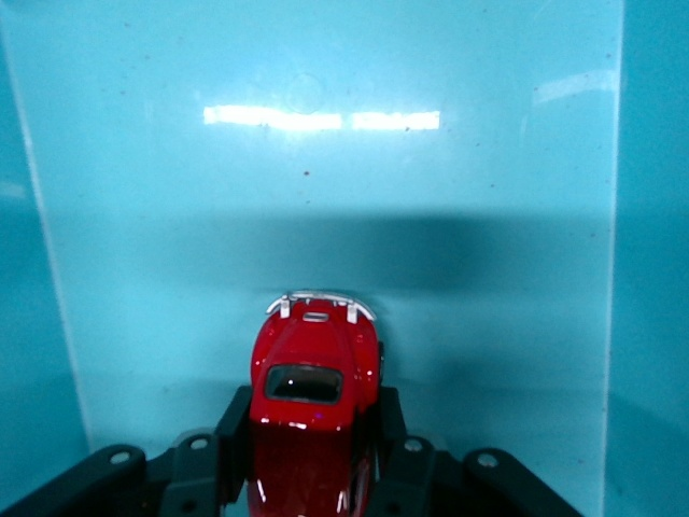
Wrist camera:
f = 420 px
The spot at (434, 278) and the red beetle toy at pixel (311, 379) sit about 6.1 cm from each other.
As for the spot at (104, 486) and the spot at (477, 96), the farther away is the spot at (477, 96).
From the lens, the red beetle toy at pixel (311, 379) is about 12.8 cm away.
